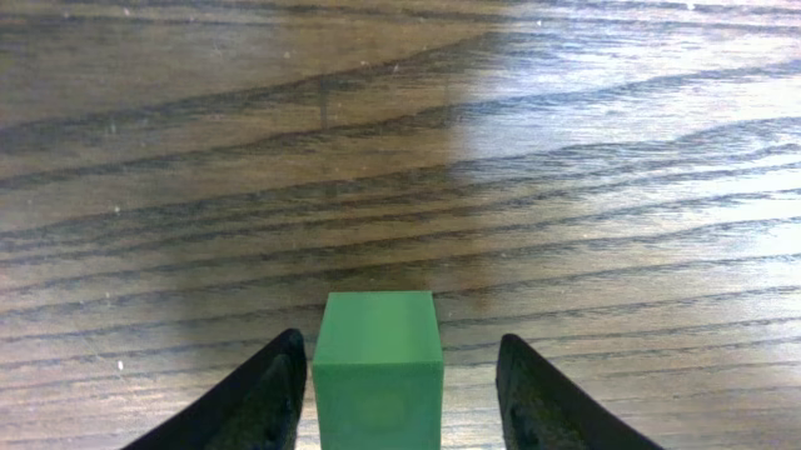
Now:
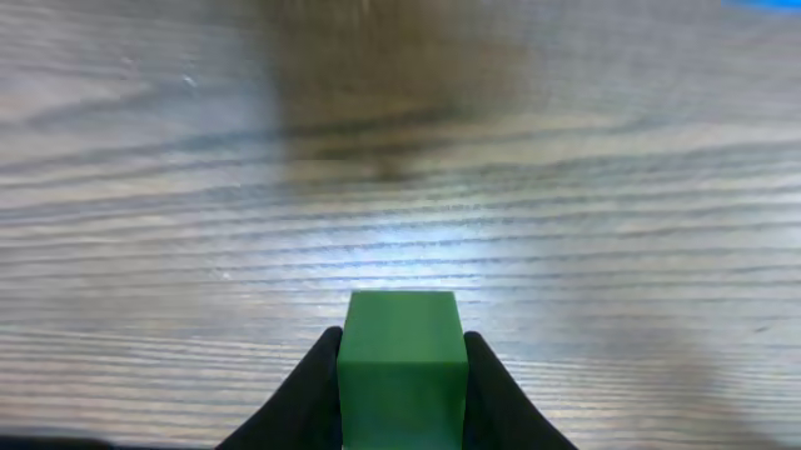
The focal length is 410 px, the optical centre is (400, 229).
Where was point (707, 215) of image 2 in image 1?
out of view
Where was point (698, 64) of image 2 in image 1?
out of view
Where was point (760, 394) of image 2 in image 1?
out of view
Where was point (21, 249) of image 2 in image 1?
out of view
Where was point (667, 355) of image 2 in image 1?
out of view
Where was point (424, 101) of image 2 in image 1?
[443, 36]
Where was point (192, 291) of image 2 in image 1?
[65, 395]
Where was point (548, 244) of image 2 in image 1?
[658, 279]
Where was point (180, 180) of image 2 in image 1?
[14, 208]
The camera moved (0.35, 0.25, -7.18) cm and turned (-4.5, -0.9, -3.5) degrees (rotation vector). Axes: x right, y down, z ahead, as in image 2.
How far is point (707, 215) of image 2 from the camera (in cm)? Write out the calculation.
Same point in image 1: out of view, so can't triangulate
Estimated depth ≈ 16.9 cm
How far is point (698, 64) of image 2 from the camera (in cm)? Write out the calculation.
Same point in image 1: out of view, so can't triangulate
Estimated depth ≈ 14.3 cm
